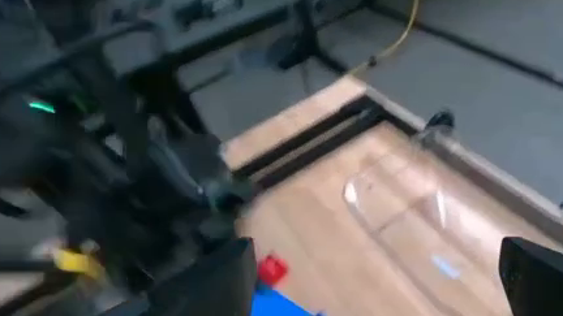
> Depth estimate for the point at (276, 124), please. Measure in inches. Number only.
33.9
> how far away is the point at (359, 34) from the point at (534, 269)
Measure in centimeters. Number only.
311.0
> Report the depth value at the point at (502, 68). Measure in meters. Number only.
2.224
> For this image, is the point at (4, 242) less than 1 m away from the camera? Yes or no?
no
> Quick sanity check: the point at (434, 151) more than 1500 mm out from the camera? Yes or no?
no
